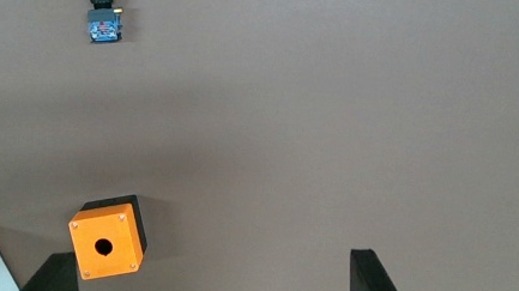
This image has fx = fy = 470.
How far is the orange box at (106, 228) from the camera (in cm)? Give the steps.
Physical size: about 9.7 cm
Edges: (101, 200), (114, 274)
Apparent size = sqrt((114 - 101)^2 + (274 - 200)^2) = 75 px
Distance from the camera = focal length * physical size / apparent size = 470 * 9.7 / 75 = 60.8 cm
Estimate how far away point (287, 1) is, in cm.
58.9
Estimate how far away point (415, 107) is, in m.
0.612
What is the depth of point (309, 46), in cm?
59.8
